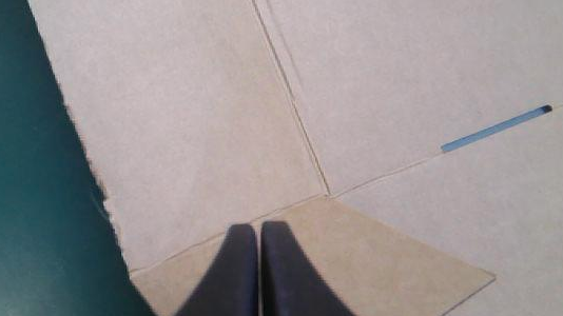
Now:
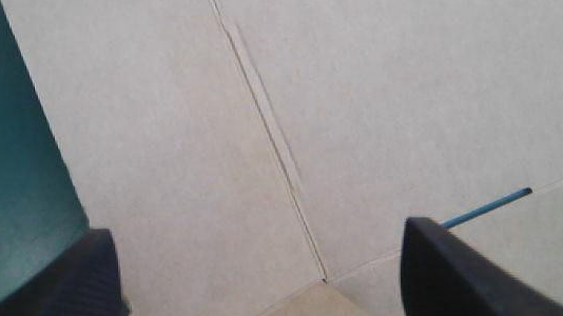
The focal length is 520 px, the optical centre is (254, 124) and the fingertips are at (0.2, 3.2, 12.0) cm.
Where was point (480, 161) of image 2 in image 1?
[496, 76]
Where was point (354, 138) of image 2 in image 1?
[361, 48]
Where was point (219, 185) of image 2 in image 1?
[212, 82]
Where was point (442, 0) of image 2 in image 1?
out of view
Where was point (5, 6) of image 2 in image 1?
out of view
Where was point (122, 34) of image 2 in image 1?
out of view
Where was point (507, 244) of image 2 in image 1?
[530, 164]
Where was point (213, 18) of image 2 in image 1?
out of view
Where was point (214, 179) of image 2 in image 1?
[206, 74]
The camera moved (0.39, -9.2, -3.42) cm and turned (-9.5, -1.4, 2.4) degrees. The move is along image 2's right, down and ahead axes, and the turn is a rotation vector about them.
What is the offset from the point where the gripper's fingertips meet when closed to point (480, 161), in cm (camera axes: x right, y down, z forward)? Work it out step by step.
Match in image 1: (496, 76)
Lens distortion: small
Without the rotation = (496, 76) rotated by (9.5, 1.4, -2.4) degrees = (515, -25)
Disparity in y = -25 - 161 = -186 px
Pixels from centre = -25 - 124 = -149 px
Depth = (focal length × move down - pixels from centre × move ahead) / disparity = (520 × (-9.2) - (-149) × (-3.42)) / (-186) = (-4784 - 509.58) / (-186) = -5293.58 / (-186) = 28.5 cm
Right of the camera = (x - centre x) × depth / focal length = (480 - 254) × 28.5 / 520 = 12.4 cm
Down from the camera = (y - centre y) × depth / focal length = (161 - 124) × 28.5 / 520 = 2.0 cm
Offset = (right, down, depth) - fingertips = (12.4, 2.0, 28.5) - (0.2, 3.2, 12.0) = (12.2, -1.2, 16.5) cm
Is that point where the fingertips would close? no
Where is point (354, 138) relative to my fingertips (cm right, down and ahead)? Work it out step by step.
Match in image 1: (361, 48)
Lens distortion: small
Without the rotation = (361, 48) rotated by (9.5, 1.4, -2.4) degrees = (374, -49)
Disparity in y = -49 - 138 = -187 px
Pixels from centre = -49 - 124 = -173 px
Depth = (focal length × move down - pixels from centre × move ahead) / disparity = (520 × (-9.2) - (-173) × (-3.42)) / (-187) = (-4784 - 591.66) / (-187) = -5375.66 / (-187) = 28.7 cm
Right of the camera = (x - centre x) × depth / focal length = (354 - 254) × 28.7 / 520 = 5.5 cm
Down from the camera = (y - centre y) × depth / focal length = (138 - 124) × 28.7 / 520 = 0.8 cm
Offset = (right, down, depth) - fingertips = (5.5, 0.8, 28.7) - (0.2, 3.2, 12.0) = (5.3, -2.4, 16.7) cm
Is that point where the fingertips would close? no
